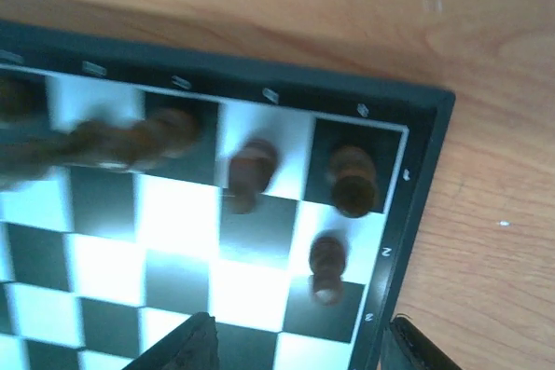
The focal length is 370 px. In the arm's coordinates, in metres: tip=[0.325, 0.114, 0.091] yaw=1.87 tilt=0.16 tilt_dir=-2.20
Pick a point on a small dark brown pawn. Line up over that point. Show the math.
Small dark brown pawn: pixel (326, 258)
Going straight down, the gripper lands at: (312, 272)
Offset right in the image ≈ 0.004 m
Offset up in the image ≈ 0.001 m
Image right, in the arm's axes = (cos(yaw), sin(yaw)) = (cos(1.87), sin(1.87)) = (-0.295, 0.956)
Image up, in the arm's axes = (-sin(yaw), cos(yaw)) = (-0.956, -0.295)
Move = offset right × image right + offset up × image up = 0.004 × (-0.295, 0.956) + 0.001 × (-0.956, -0.295) = (-0.002, 0.004) m
New position = tip + move = (0.325, 0.114) + (-0.002, 0.004) = (0.323, 0.118) m
Length of the move = √((-0.002)² + 0.004²) = 0.004 m
Lined up to begin with (within 0.02 m)? 0.004 < 0.02, so yes
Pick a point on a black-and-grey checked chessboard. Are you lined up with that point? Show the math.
Black-and-grey checked chessboard: pixel (424, 171)
Going straight down, the gripper lands at: (312, 272)
Offset right in the image ≈ 0.038 m
Offset up in the image ≈ 0.032 m
Image right, in the arm's axes = (cos(yaw), sin(yaw)) = (cos(1.87), sin(1.87)) = (-0.295, 0.956)
Image up, in the arm's axes = (-sin(yaw), cos(yaw)) = (-0.956, -0.295)
Move = offset right × image right + offset up × image up = 0.038 × (-0.295, 0.956) + 0.032 × (-0.956, -0.295) = (-0.042, 0.027) m
New position = tip + move = (0.325, 0.114) + (-0.042, 0.027) = (0.283, 0.141) m
Length of the move = √((-0.042)² + 0.027²) = 0.050 m
Lined up (within 0.02 m)? 0.050 ≥ 0.02, so no
